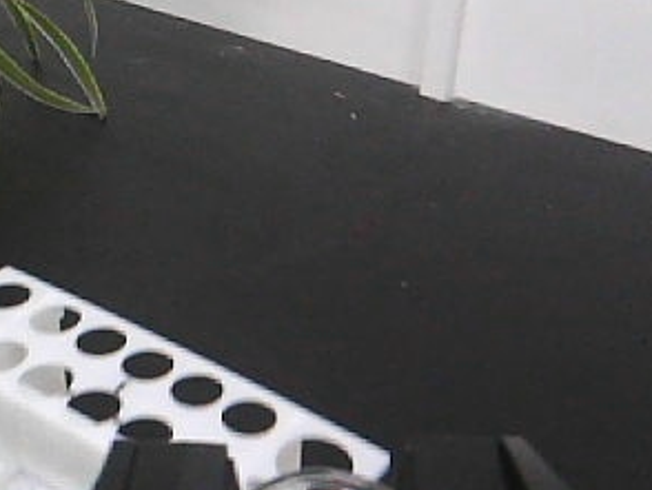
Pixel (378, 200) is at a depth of 789 mm.
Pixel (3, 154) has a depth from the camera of 818 mm.
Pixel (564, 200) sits 803 mm from the camera.
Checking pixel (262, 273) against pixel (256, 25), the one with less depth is pixel (262, 273).
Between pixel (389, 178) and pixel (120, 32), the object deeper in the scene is pixel (120, 32).
